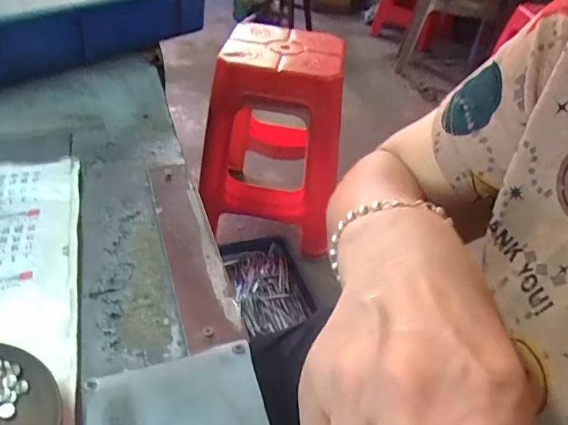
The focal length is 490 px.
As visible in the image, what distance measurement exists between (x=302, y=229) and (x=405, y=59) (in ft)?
4.42

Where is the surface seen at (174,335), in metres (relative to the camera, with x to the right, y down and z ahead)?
(-0.069, 0.078, 0.307)

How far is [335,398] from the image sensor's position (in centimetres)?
16.6

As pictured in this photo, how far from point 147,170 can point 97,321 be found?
16.6 centimetres

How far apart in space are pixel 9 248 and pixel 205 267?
14.3 cm

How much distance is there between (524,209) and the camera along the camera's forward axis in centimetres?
27.2

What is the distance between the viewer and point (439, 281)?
185mm

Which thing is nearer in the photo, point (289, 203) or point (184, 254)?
point (184, 254)

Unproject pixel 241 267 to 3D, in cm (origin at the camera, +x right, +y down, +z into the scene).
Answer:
(-11.0, 14.4, 126.2)

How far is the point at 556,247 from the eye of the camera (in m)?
0.26

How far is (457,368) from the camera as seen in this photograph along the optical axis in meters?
0.15

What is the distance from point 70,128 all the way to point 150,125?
80 millimetres

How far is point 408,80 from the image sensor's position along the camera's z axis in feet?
7.82

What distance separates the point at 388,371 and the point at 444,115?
0.21m

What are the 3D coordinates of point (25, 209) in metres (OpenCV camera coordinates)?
(-0.206, -0.002, 0.389)

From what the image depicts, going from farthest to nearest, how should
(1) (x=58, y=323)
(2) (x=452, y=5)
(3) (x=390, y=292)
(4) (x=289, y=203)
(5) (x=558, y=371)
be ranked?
(2) (x=452, y=5), (4) (x=289, y=203), (1) (x=58, y=323), (5) (x=558, y=371), (3) (x=390, y=292)

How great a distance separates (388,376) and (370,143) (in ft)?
7.78

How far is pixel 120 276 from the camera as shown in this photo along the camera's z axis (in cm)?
34.3

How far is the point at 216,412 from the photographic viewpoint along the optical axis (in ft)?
0.86

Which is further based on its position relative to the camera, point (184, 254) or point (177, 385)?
point (184, 254)

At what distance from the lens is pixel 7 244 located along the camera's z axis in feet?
1.17

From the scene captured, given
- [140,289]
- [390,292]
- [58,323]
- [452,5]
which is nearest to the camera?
[390,292]

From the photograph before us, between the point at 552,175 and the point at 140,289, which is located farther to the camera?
the point at 140,289
